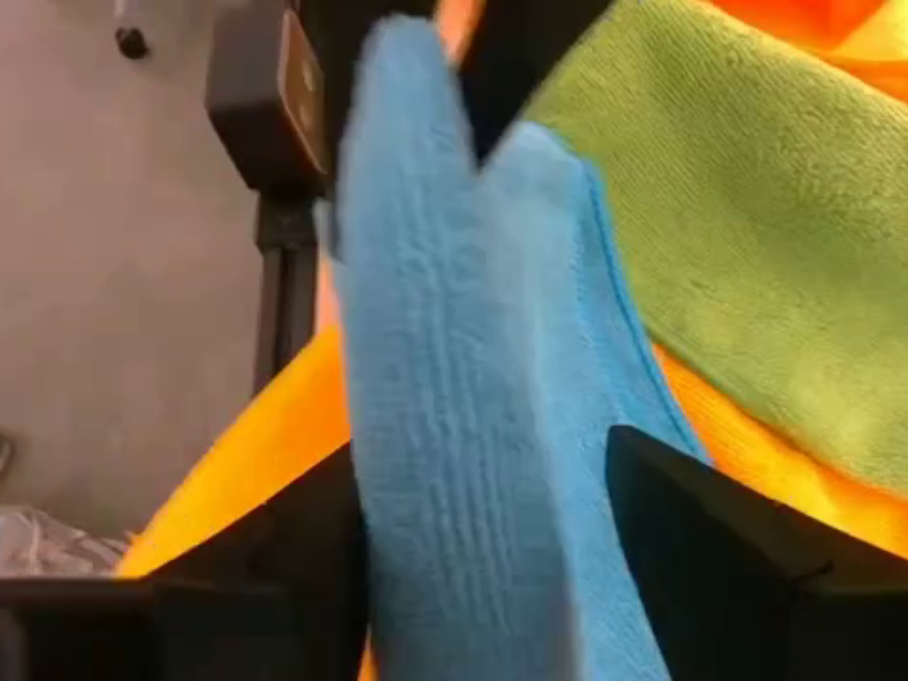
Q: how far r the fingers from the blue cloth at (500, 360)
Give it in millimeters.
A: Around 39 mm, I'd say.
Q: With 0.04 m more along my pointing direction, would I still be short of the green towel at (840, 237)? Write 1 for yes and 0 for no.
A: 1
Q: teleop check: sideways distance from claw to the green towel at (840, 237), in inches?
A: Around 4.2 in right.
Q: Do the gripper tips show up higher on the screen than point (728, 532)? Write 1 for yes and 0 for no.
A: 1.
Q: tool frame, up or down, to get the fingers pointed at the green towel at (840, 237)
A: The gripper should go up.
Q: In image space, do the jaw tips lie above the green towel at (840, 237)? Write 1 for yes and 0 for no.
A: 0.
